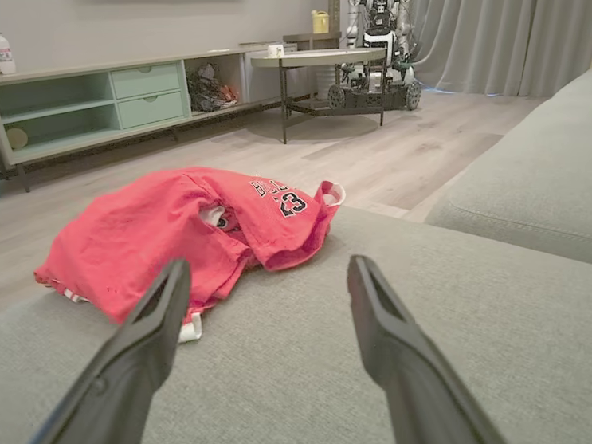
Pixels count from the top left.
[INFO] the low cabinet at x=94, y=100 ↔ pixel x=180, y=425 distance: 210.9 cm
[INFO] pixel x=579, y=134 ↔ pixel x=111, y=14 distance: 229.7 cm
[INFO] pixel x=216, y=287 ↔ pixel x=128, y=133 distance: 194.0 cm
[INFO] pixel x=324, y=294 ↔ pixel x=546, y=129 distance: 80.2 cm
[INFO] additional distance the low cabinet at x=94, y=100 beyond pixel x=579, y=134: 113.6 cm
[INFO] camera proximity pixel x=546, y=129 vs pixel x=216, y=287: pixel x=216, y=287
